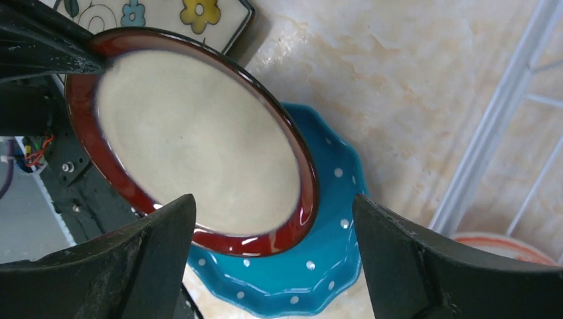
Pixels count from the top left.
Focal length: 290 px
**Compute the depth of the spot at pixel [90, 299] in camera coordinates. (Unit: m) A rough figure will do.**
Estimated at 0.07 m.

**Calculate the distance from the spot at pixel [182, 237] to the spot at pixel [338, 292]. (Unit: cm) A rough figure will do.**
About 16 cm, straight-line.

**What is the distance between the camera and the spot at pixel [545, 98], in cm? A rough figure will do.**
Depth: 19 cm.

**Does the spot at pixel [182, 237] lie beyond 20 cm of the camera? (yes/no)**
No.

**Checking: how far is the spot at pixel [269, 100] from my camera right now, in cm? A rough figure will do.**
I'd say 15 cm.

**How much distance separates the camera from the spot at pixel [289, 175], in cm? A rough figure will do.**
19 cm.

